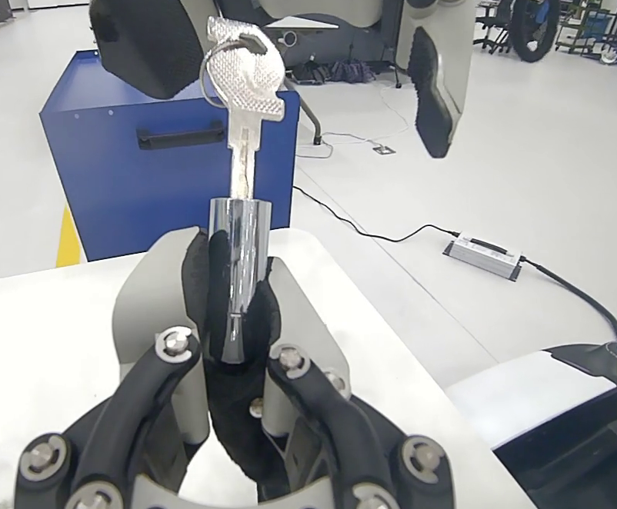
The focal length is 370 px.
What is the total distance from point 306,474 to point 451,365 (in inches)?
51.10

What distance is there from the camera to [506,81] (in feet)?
14.517

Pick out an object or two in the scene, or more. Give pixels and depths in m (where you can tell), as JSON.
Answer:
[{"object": "key", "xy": [245, 84], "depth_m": 0.122}, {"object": "small ring", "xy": [204, 80]}, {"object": "lock", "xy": [236, 230], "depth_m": 0.115}]

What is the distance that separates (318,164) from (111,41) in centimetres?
233.8

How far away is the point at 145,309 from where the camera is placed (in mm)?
88

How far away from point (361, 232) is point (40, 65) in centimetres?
489.2

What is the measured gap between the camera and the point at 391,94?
3788 mm

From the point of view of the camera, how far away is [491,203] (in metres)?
2.194

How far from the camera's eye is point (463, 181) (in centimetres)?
238.2

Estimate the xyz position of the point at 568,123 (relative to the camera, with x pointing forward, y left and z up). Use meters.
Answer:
(3.394, -2.148, 1.087)

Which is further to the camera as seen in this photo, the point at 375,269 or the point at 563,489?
the point at 375,269

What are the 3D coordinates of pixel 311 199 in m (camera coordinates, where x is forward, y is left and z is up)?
(2.059, -0.016, 0.299)

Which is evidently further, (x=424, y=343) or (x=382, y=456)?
(x=424, y=343)

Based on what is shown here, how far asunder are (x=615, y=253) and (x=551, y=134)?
5.239 feet

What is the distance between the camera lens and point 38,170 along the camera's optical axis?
80.30 inches

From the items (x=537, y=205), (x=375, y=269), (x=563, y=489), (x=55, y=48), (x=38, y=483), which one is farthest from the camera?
(x=55, y=48)

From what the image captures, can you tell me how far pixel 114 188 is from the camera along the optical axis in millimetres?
571

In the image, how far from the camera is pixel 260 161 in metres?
0.670
